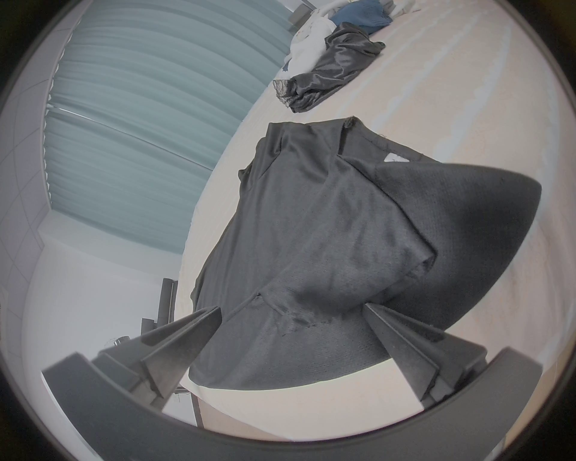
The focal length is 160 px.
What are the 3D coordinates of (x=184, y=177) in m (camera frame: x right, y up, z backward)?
(-1.071, 0.551, -1.390)

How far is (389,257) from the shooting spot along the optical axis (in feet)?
0.278

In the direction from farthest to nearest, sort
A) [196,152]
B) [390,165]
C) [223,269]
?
[196,152] → [223,269] → [390,165]

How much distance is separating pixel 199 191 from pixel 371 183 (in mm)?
1827

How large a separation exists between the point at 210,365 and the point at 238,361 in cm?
13.0

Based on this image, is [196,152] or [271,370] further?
[196,152]

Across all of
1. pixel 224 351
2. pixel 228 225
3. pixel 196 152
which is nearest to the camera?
pixel 224 351

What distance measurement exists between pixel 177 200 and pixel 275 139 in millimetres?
1796

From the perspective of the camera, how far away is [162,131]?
1.007m

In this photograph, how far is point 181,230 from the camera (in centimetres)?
186.4

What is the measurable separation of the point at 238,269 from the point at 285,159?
0.643 ft

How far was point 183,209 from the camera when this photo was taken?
1657mm

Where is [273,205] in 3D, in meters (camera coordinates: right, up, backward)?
(-0.020, 0.035, -0.221)

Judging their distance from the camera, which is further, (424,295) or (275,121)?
(275,121)

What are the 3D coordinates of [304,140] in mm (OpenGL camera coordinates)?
(24, 127, -201)

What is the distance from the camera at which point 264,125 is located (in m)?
0.432

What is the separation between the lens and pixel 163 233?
1.781 metres

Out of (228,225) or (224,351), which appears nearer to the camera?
(224,351)

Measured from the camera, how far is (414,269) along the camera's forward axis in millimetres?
76

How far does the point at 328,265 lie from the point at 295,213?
0.282 feet

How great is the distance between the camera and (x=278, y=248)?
0.185m

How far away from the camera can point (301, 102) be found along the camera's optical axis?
0.787 ft

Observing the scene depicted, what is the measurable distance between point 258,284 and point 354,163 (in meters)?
0.175
